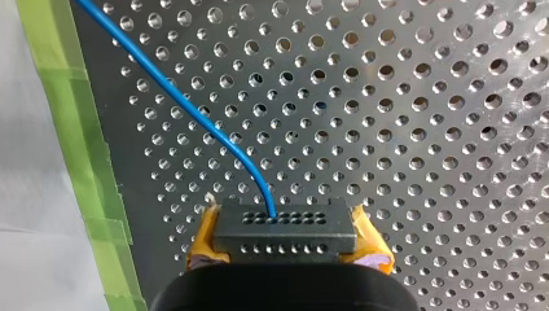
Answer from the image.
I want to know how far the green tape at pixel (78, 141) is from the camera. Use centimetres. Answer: Estimated at 30.2 centimetres.
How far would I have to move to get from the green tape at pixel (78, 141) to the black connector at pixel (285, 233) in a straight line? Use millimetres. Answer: That's roughly 248 millimetres.
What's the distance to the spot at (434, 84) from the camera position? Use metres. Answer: It's roughly 0.231 metres from the lens.
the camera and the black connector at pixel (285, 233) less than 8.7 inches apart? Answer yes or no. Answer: Yes
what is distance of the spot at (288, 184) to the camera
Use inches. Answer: That's 11.1 inches.
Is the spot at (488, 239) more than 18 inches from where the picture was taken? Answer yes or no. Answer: No
